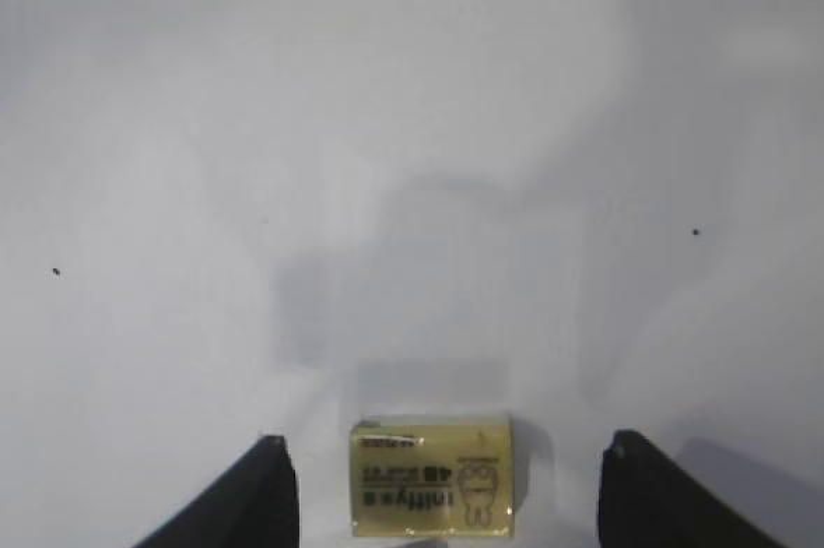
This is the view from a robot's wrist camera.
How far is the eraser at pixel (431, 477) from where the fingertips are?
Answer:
roughly 0.014 m
